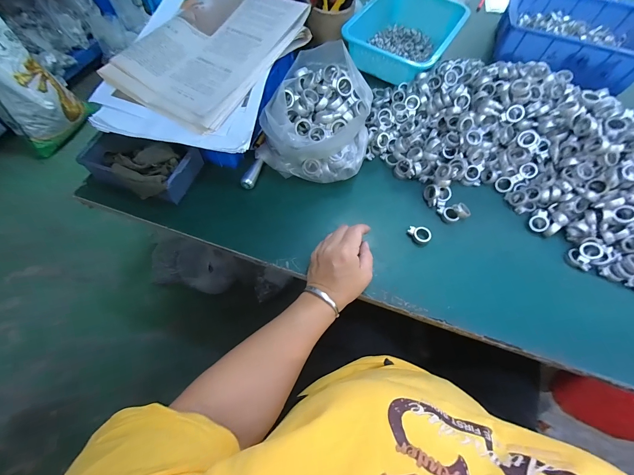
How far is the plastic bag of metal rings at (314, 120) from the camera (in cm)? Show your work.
Edge pixels: (327, 42), (327, 183)
True span ≈ 21.8 cm
Span in the image = 183 - 42 = 141 px
Focal length ≈ 290 px
Depth = focal length · true span / span in the image = 290 · 21.8 / 141 = 44.8 cm
